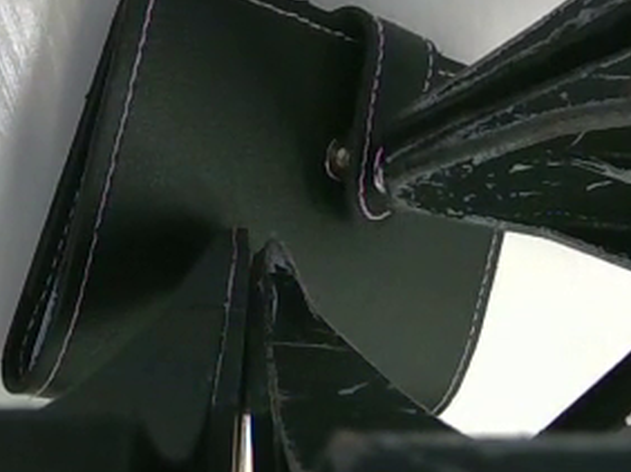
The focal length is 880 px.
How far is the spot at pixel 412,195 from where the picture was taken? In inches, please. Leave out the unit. 6.0
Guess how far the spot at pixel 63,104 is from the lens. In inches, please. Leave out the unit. 5.7
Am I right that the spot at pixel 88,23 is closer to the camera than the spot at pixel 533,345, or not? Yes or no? yes
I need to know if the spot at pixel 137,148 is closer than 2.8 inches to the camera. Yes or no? no
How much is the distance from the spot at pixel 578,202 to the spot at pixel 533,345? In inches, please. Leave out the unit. 4.6
